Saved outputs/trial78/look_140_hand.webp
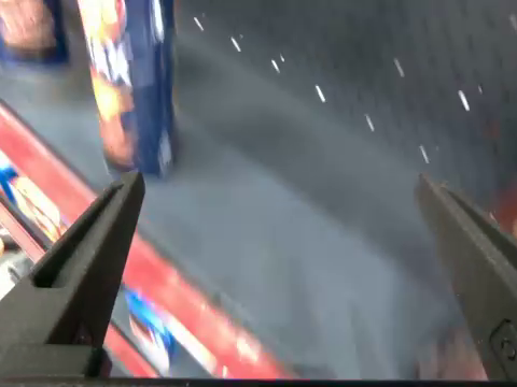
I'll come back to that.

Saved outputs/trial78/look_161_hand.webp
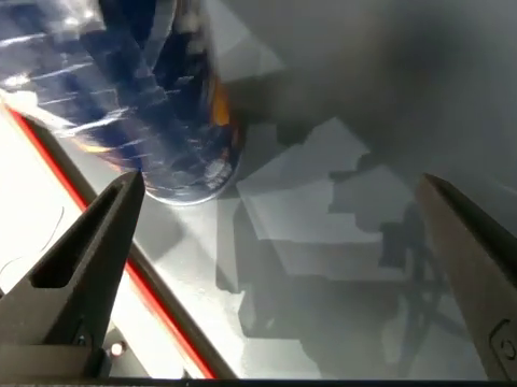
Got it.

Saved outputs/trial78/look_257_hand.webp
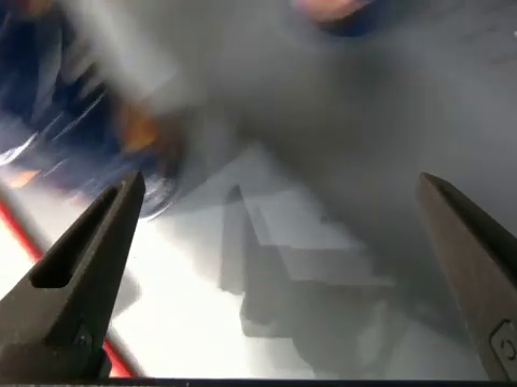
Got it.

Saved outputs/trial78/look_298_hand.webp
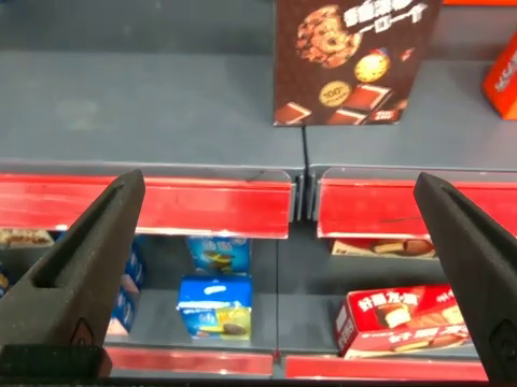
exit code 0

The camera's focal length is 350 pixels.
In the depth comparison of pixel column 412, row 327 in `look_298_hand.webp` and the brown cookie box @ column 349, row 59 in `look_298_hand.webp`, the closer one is the brown cookie box @ column 349, row 59 in `look_298_hand.webp`.
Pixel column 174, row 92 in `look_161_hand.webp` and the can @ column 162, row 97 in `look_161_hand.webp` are 5 mm apart.
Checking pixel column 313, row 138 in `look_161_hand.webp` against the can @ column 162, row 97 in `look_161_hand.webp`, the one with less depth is the can @ column 162, row 97 in `look_161_hand.webp`.
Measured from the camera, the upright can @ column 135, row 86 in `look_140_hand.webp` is 265 mm away.
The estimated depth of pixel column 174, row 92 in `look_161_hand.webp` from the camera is 100 mm.
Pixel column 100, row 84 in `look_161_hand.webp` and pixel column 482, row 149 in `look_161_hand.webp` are 223 mm apart.
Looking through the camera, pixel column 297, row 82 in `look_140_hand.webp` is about 482 mm away.
